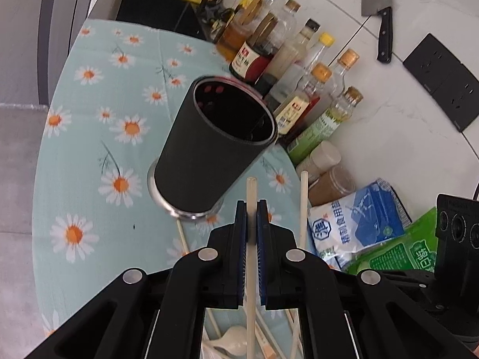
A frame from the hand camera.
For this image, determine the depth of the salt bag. About 38.8 centimeters
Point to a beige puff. Not in view
